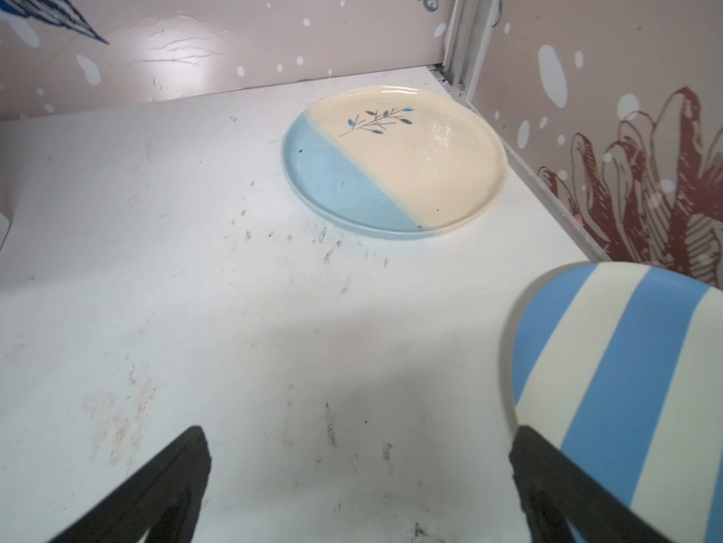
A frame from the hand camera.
So is the blue-striped plate at 656,375 left of the fingers, or right of them? right
How far is it, along the gripper's heading, from the fingertips to the blue-striped plate at 656,375? Measure in cm. Roughly is fine. 8
